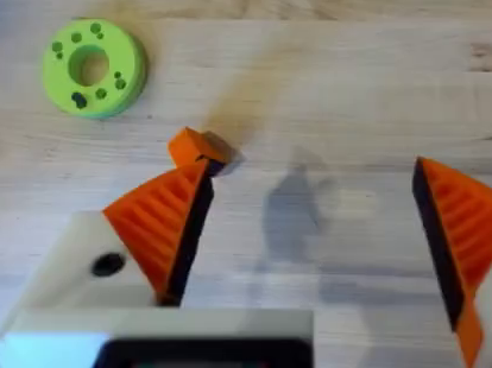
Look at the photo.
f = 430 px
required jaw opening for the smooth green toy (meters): 0.090
